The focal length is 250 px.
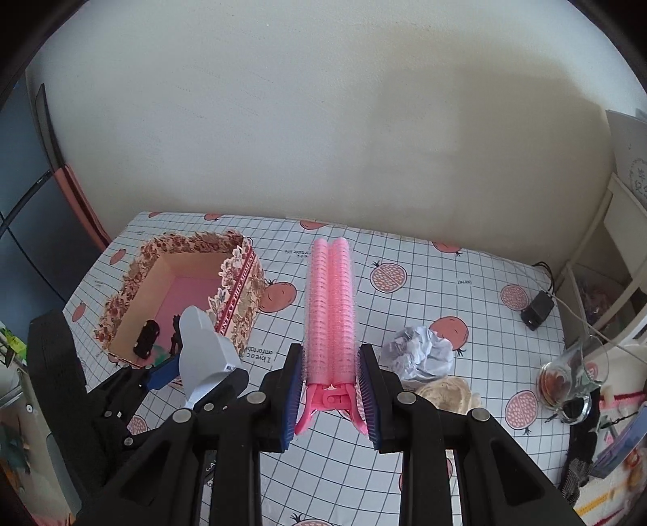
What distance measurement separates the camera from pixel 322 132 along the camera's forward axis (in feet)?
1.41

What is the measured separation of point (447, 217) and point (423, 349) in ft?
1.11

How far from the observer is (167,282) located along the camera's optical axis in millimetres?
448

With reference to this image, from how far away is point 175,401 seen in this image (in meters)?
0.31

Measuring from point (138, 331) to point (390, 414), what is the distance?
0.48 metres

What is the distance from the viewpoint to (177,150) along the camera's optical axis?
1.779 ft

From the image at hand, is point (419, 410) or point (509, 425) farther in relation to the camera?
point (509, 425)

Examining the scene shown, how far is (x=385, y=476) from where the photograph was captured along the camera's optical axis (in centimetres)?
23.7

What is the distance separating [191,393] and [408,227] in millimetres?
529

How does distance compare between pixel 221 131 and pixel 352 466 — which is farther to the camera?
pixel 221 131

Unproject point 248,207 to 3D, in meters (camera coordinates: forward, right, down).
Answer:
(0.646, -0.220, -0.217)

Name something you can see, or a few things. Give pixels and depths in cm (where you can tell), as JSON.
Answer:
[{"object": "checked tablecloth", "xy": [404, 307], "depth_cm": 39.1}, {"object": "black adapter", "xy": [535, 310], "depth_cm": 31.5}, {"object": "crumpled grey paper ball", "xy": [420, 351], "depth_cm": 28.0}, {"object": "pink bristly hair-roller clip", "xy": [330, 291], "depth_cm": 12.1}, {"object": "box", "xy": [243, 291], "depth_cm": 34.7}, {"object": "glass jug", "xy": [574, 376]}]

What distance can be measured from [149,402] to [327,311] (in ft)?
1.31

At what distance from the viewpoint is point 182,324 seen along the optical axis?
0.660 ft

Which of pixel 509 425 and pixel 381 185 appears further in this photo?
pixel 381 185

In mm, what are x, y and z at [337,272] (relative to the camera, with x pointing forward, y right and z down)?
(126, 5, -6)

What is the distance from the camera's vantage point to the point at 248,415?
0.07 m

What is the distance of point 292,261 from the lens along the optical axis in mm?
474
